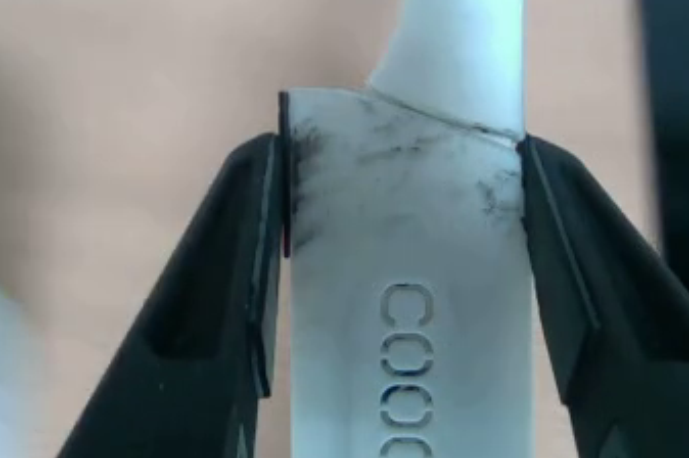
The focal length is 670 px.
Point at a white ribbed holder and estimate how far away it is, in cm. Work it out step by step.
Position in the image: (411, 279)
Endpoints: (297, 170), (518, 168)
Apparent size = sqrt((518 - 297)^2 + (170 - 168)^2) = 221 px
Actual size ≈ 4.7 cm
Depth = focal length * actual size / apparent size = 670 * 4.7 / 221 = 14.2 cm
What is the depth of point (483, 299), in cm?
13.7
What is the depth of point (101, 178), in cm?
42.6
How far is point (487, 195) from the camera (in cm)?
14.0
